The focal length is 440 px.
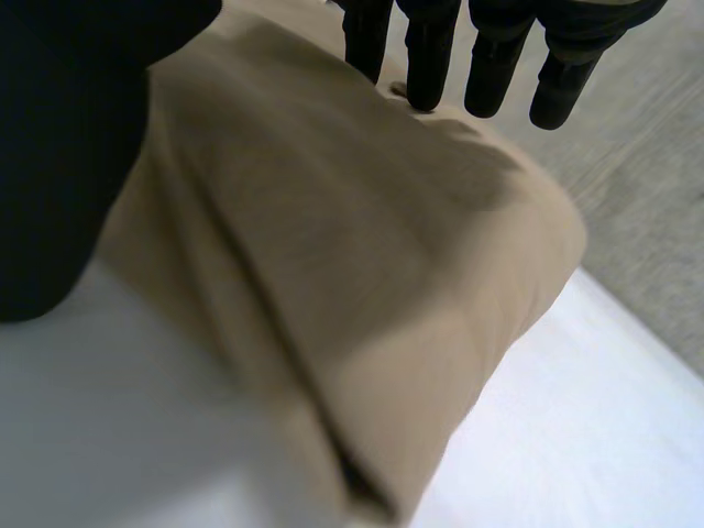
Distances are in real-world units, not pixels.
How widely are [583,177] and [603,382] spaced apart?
0.402m

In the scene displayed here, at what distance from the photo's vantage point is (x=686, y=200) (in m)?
0.506

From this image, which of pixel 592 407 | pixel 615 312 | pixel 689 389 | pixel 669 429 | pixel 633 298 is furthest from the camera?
pixel 633 298

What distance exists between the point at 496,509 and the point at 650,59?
605 mm

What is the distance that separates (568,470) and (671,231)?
488 mm

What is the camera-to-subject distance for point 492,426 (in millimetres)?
146

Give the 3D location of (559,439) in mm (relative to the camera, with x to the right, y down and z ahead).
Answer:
(82, 70, 167)

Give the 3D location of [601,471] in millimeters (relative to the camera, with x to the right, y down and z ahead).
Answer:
(99, 83, 168)

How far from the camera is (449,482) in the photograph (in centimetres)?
11.9

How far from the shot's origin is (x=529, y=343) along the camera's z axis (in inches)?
8.77

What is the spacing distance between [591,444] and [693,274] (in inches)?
17.68

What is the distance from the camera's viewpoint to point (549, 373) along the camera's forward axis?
209 millimetres

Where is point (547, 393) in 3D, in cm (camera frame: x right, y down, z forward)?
(8.8, 5.9, 19.1)

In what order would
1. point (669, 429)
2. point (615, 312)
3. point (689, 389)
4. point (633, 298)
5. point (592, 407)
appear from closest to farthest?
point (592, 407)
point (669, 429)
point (689, 389)
point (615, 312)
point (633, 298)

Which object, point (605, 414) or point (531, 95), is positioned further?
point (531, 95)

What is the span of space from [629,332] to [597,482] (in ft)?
1.072

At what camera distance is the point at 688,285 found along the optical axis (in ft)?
1.666

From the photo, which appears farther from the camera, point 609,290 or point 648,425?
point 609,290

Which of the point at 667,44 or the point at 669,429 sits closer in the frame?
the point at 669,429

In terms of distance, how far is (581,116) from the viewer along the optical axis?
1.863ft

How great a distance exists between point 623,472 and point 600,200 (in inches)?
18.38

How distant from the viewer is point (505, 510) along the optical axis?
121mm

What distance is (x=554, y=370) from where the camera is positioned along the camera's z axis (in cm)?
21.7
